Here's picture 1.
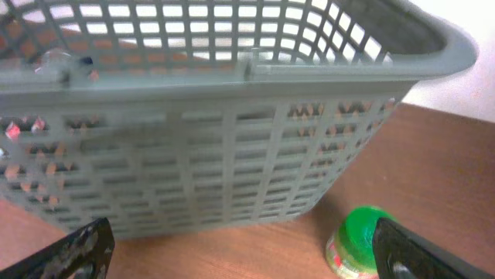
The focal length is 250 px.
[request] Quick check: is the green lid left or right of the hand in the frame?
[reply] right
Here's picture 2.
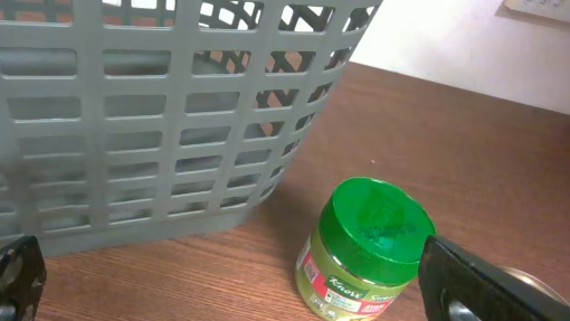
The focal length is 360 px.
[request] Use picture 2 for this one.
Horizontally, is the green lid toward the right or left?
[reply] right
